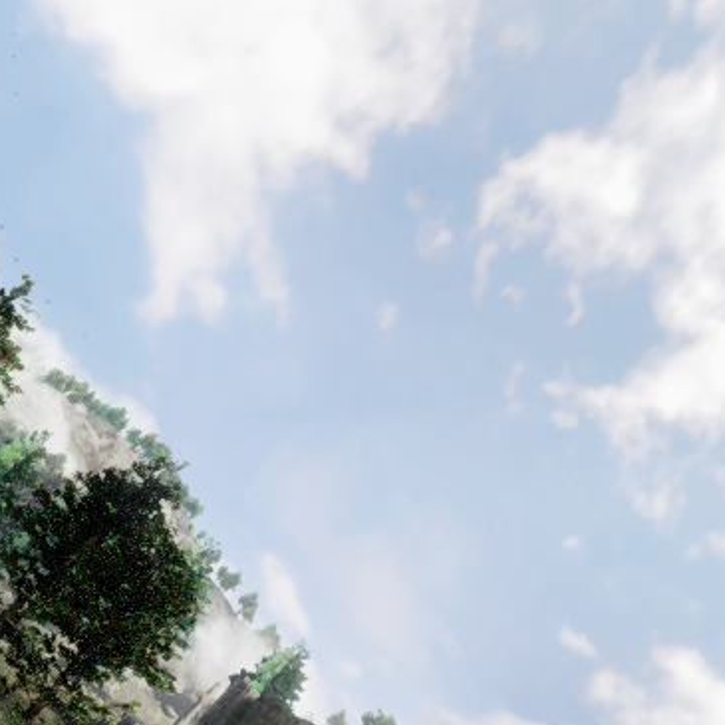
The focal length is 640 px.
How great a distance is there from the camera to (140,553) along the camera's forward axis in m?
16.6

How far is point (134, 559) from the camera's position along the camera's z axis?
16.0 m

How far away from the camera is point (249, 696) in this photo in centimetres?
2392

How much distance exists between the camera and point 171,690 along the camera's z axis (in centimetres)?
1520

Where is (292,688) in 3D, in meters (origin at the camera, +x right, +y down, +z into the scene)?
(-4.50, 21.11, 37.70)

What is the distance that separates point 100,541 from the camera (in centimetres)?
2503

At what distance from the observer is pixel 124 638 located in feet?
50.5

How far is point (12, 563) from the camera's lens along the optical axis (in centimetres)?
2076

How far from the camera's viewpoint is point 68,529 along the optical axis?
2263 centimetres

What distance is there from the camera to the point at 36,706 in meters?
13.9
